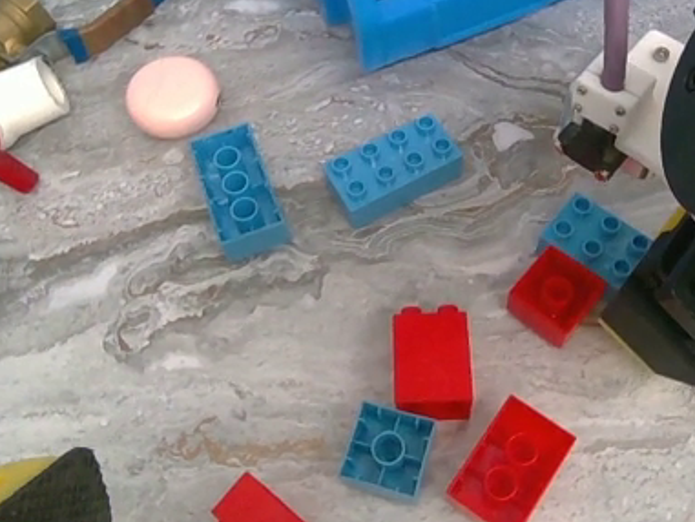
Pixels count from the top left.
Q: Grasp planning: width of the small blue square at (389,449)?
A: 32 mm
